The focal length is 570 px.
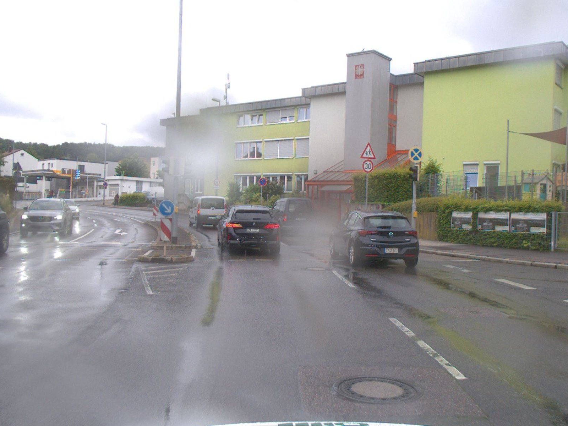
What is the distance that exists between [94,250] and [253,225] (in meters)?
5.28

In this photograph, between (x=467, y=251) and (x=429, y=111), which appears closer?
(x=467, y=251)

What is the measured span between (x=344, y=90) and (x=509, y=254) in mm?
31729

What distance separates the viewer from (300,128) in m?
54.2

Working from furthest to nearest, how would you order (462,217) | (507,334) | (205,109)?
1. (205,109)
2. (462,217)
3. (507,334)

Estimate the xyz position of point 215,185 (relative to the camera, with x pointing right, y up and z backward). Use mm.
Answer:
(-6308, 2423, -52992)

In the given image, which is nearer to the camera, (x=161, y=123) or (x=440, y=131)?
(x=440, y=131)

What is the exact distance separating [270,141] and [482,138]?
939 inches

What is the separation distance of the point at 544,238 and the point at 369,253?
8.94 metres

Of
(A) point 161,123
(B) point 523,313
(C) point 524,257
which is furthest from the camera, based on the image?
(A) point 161,123

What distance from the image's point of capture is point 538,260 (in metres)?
16.2

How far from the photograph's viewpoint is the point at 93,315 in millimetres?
7946

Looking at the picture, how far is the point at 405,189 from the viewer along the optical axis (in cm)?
2979

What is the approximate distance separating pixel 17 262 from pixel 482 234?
53.3 ft

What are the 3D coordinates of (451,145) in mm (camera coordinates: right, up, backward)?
(11502, 4434, -39119)

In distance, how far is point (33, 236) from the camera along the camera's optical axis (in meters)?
25.1

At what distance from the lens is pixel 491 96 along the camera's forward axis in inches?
1474

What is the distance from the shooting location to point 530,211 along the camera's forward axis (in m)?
20.2

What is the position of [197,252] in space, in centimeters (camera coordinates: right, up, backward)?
(-269, -118, -1788)

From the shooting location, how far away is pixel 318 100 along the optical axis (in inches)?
1955

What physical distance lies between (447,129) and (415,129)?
4.71 m

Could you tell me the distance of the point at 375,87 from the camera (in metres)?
41.5

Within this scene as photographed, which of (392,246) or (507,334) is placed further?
(392,246)
